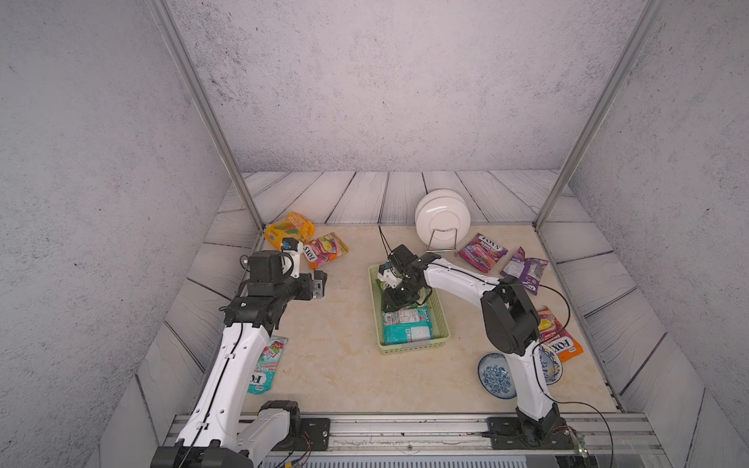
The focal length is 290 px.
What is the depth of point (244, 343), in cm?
47.6
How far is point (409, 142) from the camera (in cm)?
99.2
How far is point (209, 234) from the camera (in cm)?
90.8
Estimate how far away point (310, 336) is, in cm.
92.0
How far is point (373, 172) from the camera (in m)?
1.078
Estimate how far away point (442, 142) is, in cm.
99.2
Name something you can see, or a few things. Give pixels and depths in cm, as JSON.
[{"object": "pink yellow Fox's candy bag", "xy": [317, 252], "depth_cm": 112.1}, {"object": "pink Fox's berries candy bag", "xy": [481, 253], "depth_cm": 111.0}, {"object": "yellow orange candy bag", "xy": [295, 226], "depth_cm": 117.4}, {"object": "teal red Fox's fruits bag", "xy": [263, 374], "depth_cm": 82.6}, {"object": "white plate", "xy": [442, 216], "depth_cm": 104.0}]
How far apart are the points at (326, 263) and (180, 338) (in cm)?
48.8
